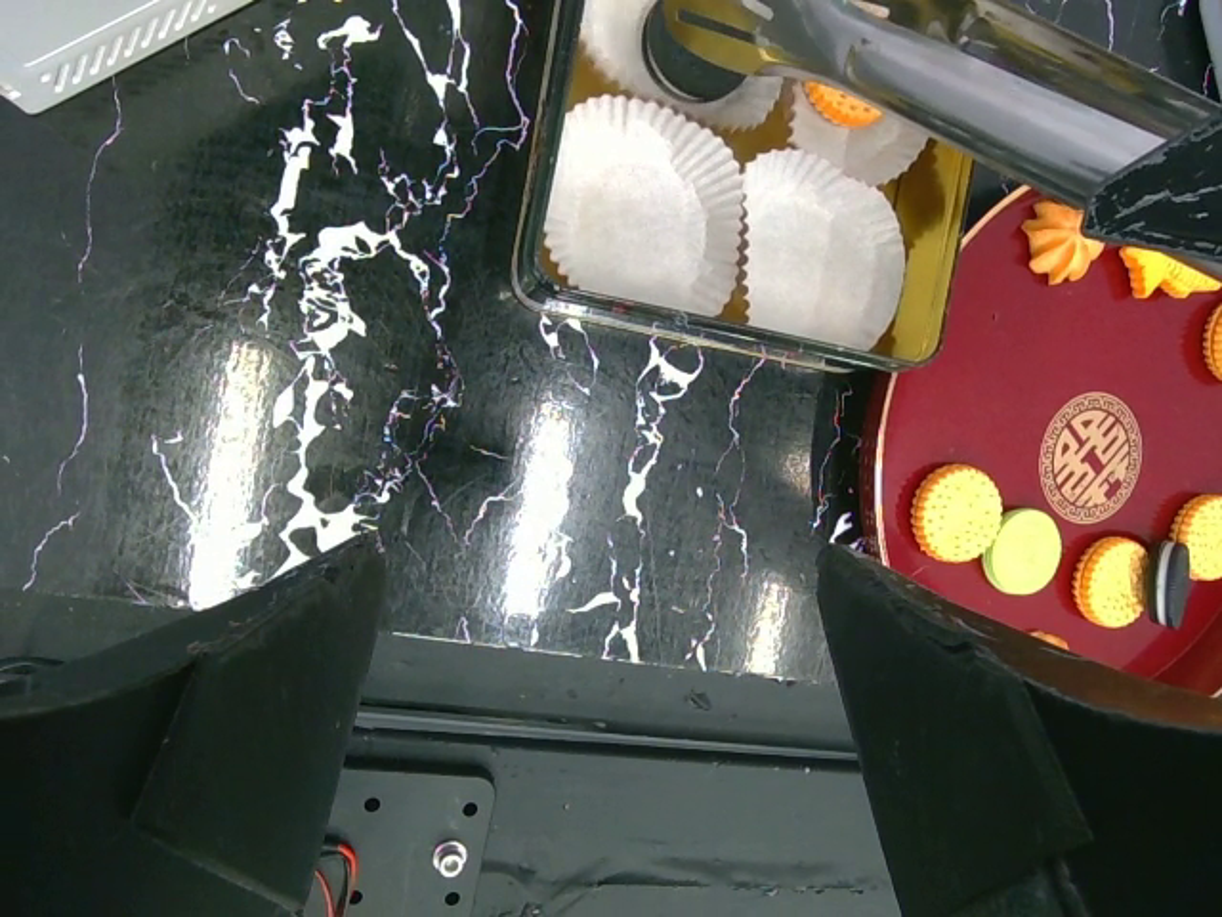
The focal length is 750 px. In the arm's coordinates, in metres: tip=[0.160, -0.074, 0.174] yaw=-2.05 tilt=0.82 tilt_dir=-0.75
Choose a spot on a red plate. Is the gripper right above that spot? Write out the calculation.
Red plate: pixel (1075, 390)
Going straight down, the gripper lands at: (494, 475)
Offset right in the image ≈ 0.304 m
Offset up in the image ≈ 0.041 m
Image right, in the arm's axes = (cos(yaw), sin(yaw)) = (cos(-2.05), sin(-2.05)) = (-0.461, -0.887)
Image up, in the arm's axes = (-sin(yaw), cos(yaw)) = (0.887, -0.461)
Move = offset right × image right + offset up × image up = 0.304 × (-0.461, -0.887) + 0.041 × (0.887, -0.461) = (-0.104, -0.289) m
Target = tip + move = (0.160, -0.074) + (-0.104, -0.289) = (0.056, -0.363) m
Distance to move = √((-0.104)² + (-0.289)²) = 0.307 m
Lined up (within 0.02 m)? 0.307 ≥ 0.02, so no
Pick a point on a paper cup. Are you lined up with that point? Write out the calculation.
Paper cup: pixel (825, 247)
Going straight down, the gripper lands at: (494, 475)
Offset right in the image ≈ 0.146 m
Offset up in the image ≈ 0.102 m
Image right, in the arm's axes = (cos(yaw), sin(yaw)) = (cos(-2.05), sin(-2.05)) = (-0.461, -0.887)
Image up, in the arm's axes = (-sin(yaw), cos(yaw)) = (0.887, -0.461)
Move = offset right × image right + offset up × image up = 0.146 × (-0.461, -0.887) + 0.102 × (0.887, -0.461) = (0.023, -0.177) m
Target = tip + move = (0.160, -0.074) + (0.023, -0.177) = (0.183, -0.251) m
Distance to move = √(0.023² + (-0.177)²) = 0.178 m
Lined up (within 0.02 m)? 0.178 ≥ 0.02, so no
